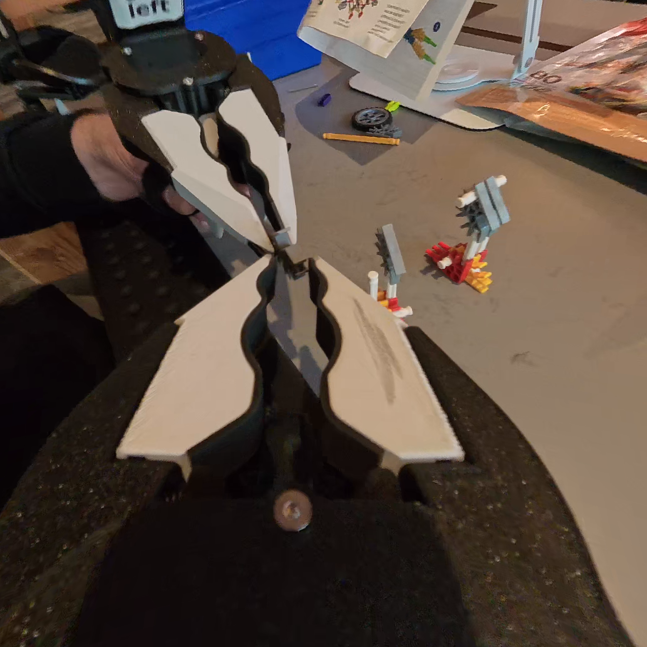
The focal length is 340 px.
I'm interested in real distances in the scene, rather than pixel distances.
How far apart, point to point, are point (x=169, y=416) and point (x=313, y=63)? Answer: 59.7 centimetres.
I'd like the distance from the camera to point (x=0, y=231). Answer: 27.7 centimetres.
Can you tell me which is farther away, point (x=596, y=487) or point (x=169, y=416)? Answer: Point (x=596, y=487).
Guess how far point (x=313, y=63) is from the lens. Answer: 48.9 centimetres.
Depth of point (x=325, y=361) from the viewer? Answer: 22.6 centimetres.
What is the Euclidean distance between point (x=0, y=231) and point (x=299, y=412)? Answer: 32.4 centimetres.
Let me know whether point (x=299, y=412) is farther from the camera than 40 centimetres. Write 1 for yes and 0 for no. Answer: 0
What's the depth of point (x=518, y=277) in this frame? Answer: 24.7 centimetres.
